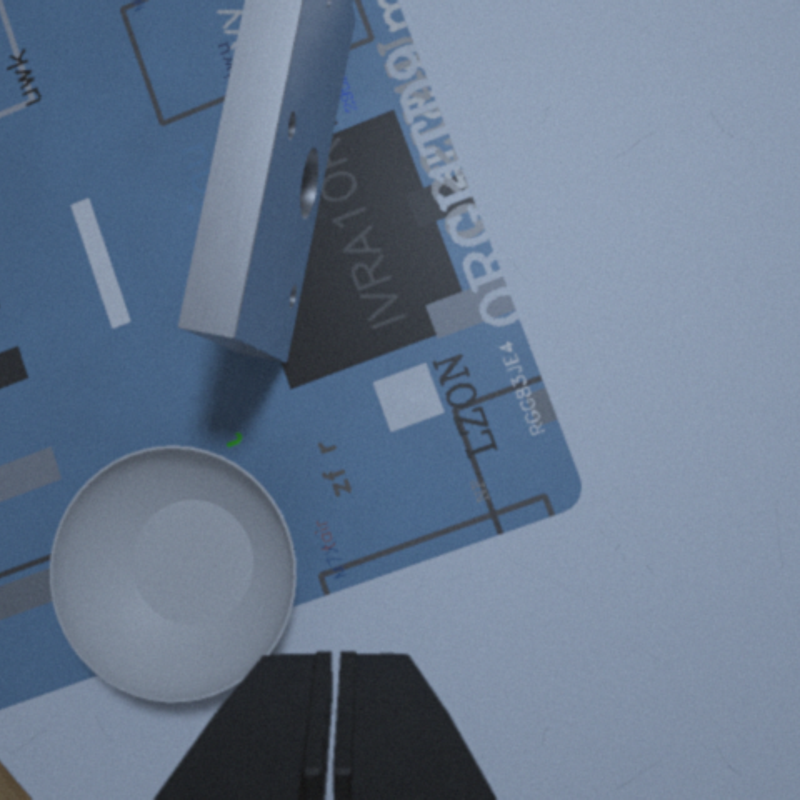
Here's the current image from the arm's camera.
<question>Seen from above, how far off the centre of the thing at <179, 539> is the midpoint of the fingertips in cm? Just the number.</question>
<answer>12.0</answer>
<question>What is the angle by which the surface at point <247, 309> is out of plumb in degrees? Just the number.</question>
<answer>1</answer>
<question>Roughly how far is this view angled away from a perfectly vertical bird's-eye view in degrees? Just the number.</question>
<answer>4</answer>
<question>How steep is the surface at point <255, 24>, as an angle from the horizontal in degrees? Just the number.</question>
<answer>0</answer>
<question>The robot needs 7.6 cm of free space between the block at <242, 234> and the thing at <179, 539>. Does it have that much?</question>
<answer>No.</answer>
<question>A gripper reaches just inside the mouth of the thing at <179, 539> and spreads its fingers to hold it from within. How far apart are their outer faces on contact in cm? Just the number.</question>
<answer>12.0</answer>
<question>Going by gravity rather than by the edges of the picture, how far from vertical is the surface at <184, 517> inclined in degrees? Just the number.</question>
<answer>90</answer>
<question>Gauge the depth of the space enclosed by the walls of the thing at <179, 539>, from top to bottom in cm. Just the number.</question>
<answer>3.1</answer>
